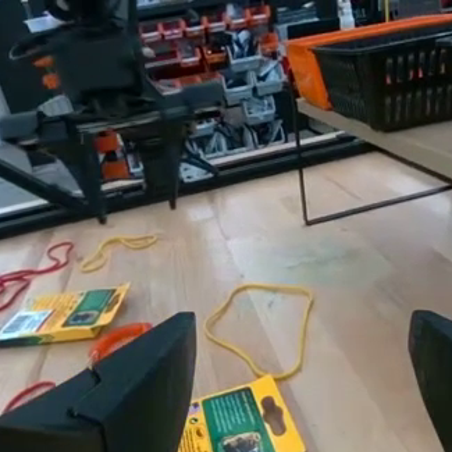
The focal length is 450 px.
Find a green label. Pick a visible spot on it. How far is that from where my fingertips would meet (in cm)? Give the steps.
Where the fingertips would meet: at (303, 331), depth ≈ 10.9 cm
Green label: at (238, 436), depth ≈ 27.5 cm
Ahead = object depth - fingertip depth = 27.5 - 10.9 = 16.6 cm
Right of the fingertips ≈ -2.3 cm
Down from the fingertips ≈ 9.2 cm
Distance = √(ahead² + right² + down²) = √(16.6² + (-2.3)² + 9.2²) = 19.1 cm
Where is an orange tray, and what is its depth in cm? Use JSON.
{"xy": [303, 63], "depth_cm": 40.1}
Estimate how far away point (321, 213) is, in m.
0.578
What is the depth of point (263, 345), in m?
0.363
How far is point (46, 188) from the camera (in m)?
0.688
